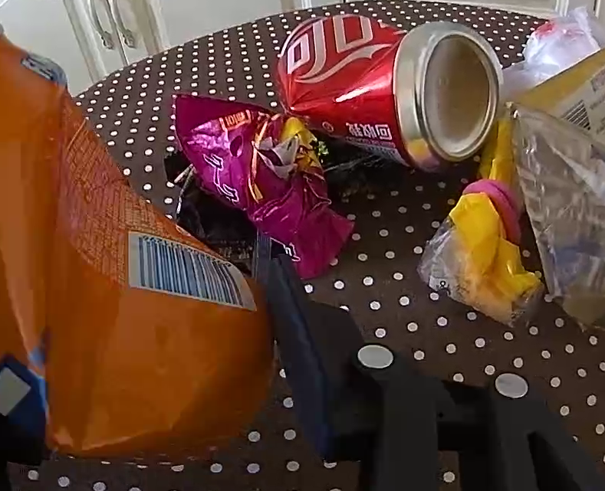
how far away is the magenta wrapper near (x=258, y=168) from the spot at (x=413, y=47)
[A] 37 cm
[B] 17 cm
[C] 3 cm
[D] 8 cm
[D] 8 cm

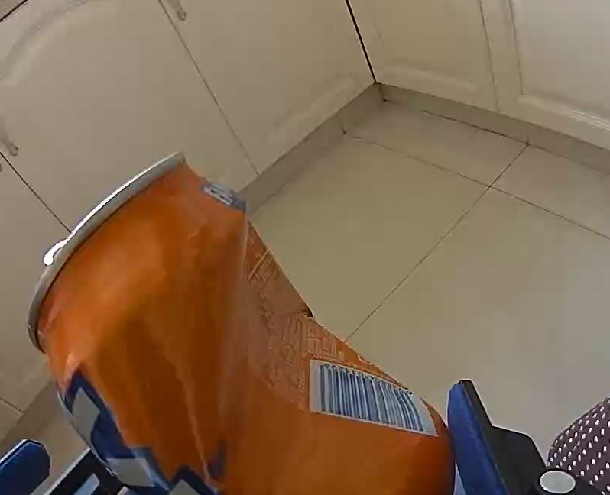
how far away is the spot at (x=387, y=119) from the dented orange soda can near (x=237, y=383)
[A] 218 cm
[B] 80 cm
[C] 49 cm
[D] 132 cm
[D] 132 cm

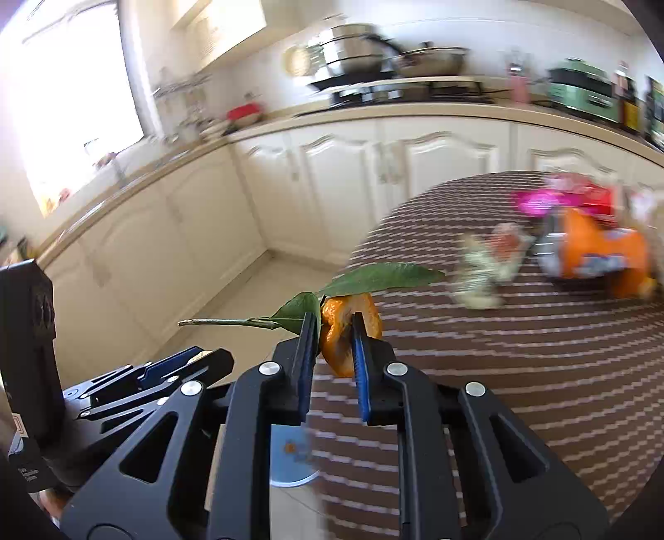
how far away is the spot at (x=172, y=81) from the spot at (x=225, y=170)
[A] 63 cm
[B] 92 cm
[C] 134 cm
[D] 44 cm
[B] 92 cm

